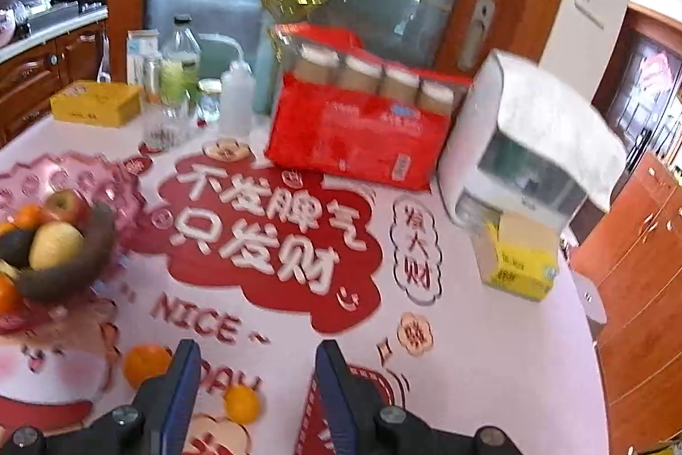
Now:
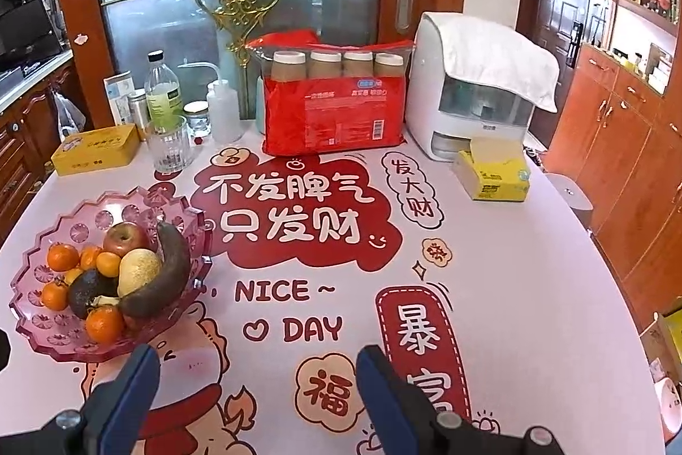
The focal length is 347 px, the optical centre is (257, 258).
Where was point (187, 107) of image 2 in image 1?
[201, 83]
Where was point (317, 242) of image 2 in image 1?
[275, 278]
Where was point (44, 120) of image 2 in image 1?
[88, 62]
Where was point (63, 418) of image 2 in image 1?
on the gripper
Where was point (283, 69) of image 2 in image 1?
[308, 67]
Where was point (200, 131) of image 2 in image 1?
[208, 113]
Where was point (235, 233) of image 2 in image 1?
[187, 237]
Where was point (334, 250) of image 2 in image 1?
[290, 294]
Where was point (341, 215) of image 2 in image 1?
[318, 255]
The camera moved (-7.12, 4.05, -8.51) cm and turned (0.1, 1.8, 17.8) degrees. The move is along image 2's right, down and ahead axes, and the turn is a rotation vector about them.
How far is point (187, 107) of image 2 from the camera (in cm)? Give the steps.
In image 1: (201, 83)
Lens distortion: too large to triangulate
Depth ≈ 68.0 cm
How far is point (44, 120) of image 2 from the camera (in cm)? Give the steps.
In image 1: (88, 62)
Lens distortion: too large to triangulate
Depth ≈ 151.2 cm
